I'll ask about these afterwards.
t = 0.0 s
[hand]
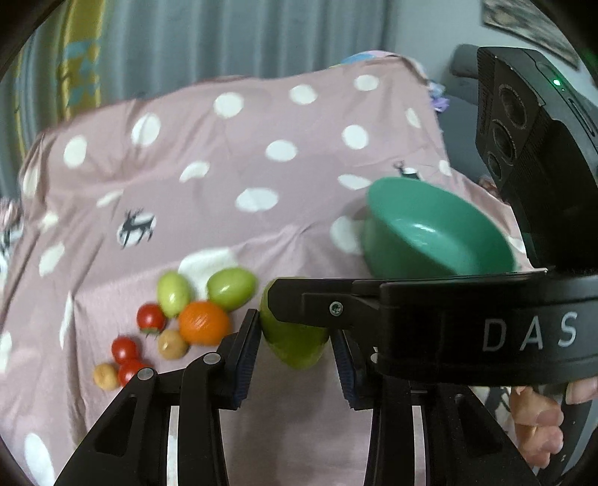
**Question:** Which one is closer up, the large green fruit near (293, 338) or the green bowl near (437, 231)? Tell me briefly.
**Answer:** I'd say the large green fruit.

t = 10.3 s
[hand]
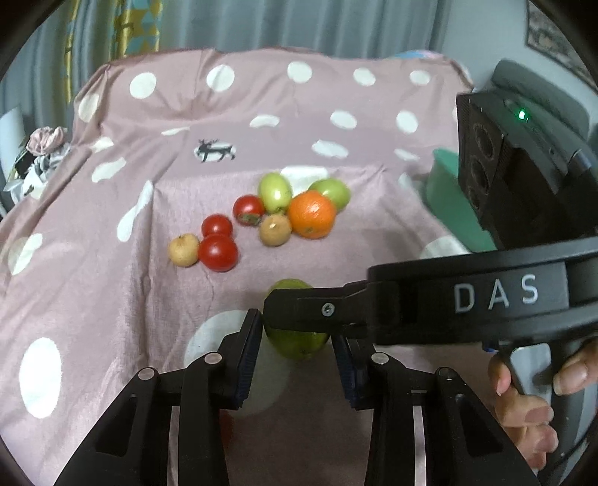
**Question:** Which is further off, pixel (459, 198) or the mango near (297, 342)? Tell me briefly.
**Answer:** I think pixel (459, 198).

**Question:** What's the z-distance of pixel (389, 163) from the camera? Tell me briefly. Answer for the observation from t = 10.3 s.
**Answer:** The depth is 37.2 centimetres.

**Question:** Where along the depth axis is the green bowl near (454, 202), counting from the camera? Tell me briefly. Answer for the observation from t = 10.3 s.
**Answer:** Approximately 21.5 centimetres.

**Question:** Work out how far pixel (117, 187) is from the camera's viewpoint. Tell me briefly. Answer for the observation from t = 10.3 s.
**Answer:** Roughly 22.0 centimetres.

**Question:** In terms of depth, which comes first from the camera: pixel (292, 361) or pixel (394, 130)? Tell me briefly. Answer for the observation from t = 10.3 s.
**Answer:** It looks like pixel (292, 361) is nearer.

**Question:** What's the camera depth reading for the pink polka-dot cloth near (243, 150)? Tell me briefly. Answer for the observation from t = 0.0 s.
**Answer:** Approximately 45.4 centimetres.

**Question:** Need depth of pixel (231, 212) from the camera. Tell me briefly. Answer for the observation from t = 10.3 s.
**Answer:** The depth is 21.2 centimetres.

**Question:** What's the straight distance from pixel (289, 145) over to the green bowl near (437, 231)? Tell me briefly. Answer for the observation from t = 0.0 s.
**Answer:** That's roughly 36.0 centimetres.

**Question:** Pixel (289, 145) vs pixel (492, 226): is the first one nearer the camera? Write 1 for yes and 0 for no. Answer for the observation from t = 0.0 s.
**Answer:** 0

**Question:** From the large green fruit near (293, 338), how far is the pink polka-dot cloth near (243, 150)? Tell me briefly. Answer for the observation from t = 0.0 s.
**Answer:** Somewhere around 45.8 centimetres.

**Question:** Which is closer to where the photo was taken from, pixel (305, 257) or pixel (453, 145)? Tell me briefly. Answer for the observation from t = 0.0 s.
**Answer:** Going with pixel (305, 257).

